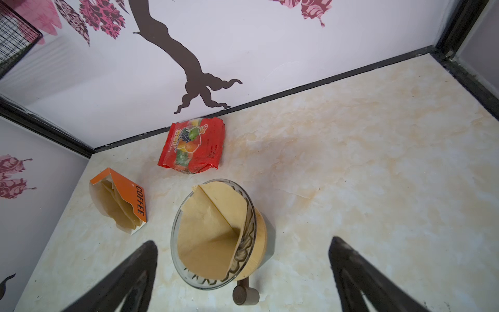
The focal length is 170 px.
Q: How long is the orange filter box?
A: The object referred to as the orange filter box is roughly 15.8 centimetres long.
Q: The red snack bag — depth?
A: The distance from the camera to the red snack bag is 45.1 centimetres.
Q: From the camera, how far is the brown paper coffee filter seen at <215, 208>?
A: From the lens, the brown paper coffee filter seen at <215, 208> is about 24.2 centimetres away.
